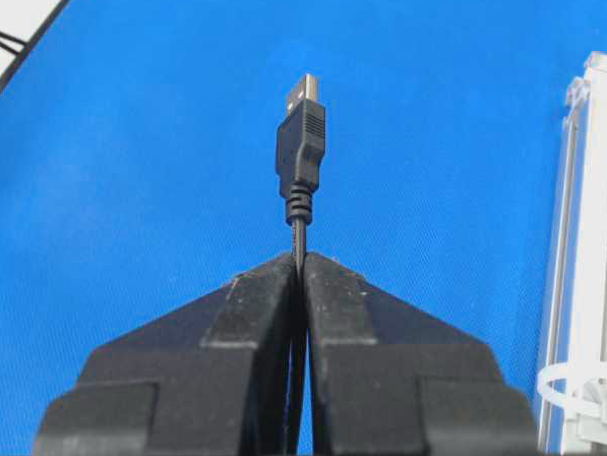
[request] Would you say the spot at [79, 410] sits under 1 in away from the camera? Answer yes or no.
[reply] No
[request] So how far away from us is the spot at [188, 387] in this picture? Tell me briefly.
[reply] The depth of the spot at [188, 387] is 8.4 cm.
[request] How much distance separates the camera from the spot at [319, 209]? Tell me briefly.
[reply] From where the picture was taken, the spot at [319, 209] is about 28.8 cm away.
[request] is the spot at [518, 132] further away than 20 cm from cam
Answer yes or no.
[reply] Yes
